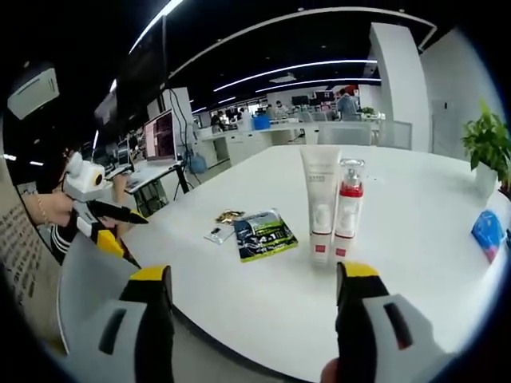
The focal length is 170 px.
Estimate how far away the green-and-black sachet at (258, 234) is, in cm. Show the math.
True size ≈ 11.8 cm
Opposite edges: (236, 241), (287, 227)
Size in the image = √((287 - 236)² + (241 - 227)²) = 53 px
Distance from the camera = focal length × true size / size in the image = 170 × 11.8 / 53 = 37.8 cm
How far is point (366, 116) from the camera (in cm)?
363.6
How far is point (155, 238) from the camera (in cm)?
41.2
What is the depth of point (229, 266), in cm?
29.7
